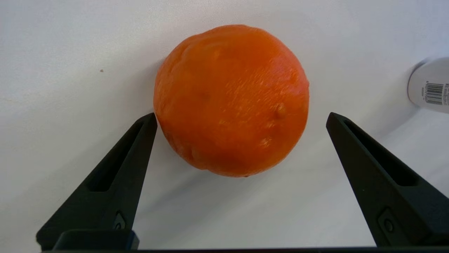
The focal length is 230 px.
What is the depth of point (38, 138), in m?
0.128
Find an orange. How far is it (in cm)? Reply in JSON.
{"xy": [231, 99], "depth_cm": 7.9}
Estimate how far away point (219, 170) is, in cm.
9.8
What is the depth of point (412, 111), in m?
0.224
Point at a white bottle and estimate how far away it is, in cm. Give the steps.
Location: (429, 77)
Edge pixels: (428, 61), (428, 108)
Apparent size = 108 − 61 = 47 px
True size ≈ 4.2 cm
Distance from the camera = focal length × true size ÷ apparent size = 230 × 4.2 ÷ 47 = 20.6 cm
